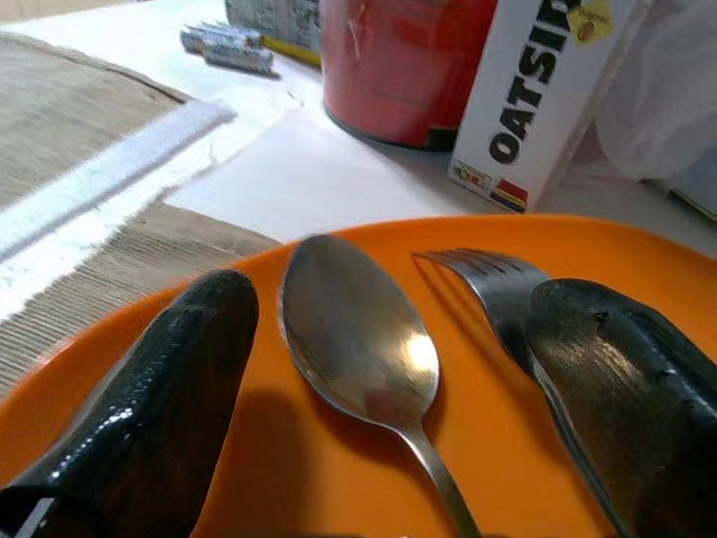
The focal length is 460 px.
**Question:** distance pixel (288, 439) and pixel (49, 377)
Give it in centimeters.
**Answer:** Approx. 5.0 centimeters.

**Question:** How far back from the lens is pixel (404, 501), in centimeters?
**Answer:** Approx. 9.2 centimeters.

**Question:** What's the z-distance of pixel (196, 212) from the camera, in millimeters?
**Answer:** Approx. 167 millimeters.

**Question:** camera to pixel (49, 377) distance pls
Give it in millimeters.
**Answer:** Approx. 90 millimeters.

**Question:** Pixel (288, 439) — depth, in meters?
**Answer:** Approx. 0.099 meters.

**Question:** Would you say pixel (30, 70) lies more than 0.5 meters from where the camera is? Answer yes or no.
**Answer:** No.

